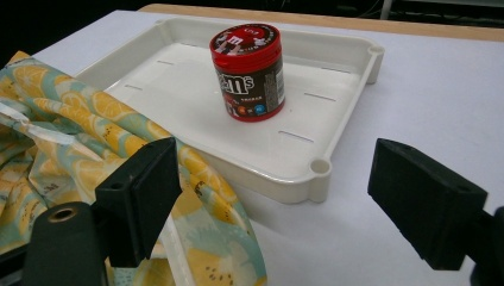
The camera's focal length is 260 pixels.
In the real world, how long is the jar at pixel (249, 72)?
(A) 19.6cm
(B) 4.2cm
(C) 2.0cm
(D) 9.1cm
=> D
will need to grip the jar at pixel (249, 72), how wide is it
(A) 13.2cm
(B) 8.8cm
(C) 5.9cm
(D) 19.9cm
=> C
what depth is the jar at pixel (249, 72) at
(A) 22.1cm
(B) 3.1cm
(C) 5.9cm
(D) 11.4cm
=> A
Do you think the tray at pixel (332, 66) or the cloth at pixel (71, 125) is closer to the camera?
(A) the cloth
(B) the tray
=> A
